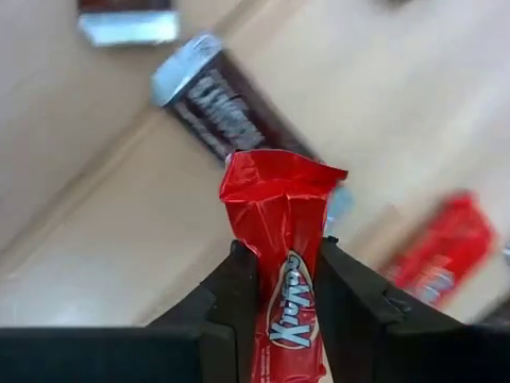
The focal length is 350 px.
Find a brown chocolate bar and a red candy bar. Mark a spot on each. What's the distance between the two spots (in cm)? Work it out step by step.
Brown chocolate bar: pixel (117, 21), depth ≈ 11.7 cm
Red candy bar: pixel (277, 185), depth ≈ 9.7 cm
Gap in the image plane ≈ 7.8 cm
Depth gap = 11.7 − 9.7 = 2.0 cm
Distance = √(gap in the image plane² + depth gap²) = √(7.8² + 2.0²) = 8.1 cm
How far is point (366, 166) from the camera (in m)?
0.151
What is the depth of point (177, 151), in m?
0.135
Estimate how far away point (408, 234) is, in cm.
16.1
